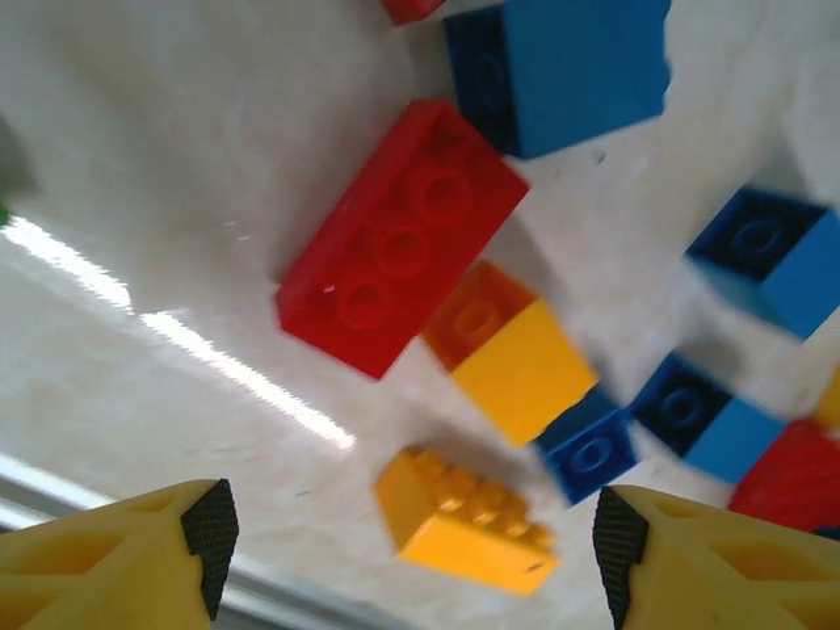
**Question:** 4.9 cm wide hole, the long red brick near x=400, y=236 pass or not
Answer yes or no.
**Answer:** yes

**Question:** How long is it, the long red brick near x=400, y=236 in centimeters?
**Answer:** 6.3 cm

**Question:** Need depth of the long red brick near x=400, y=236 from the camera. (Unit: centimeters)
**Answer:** 12.4 cm

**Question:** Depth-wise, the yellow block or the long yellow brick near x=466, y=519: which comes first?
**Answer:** the yellow block

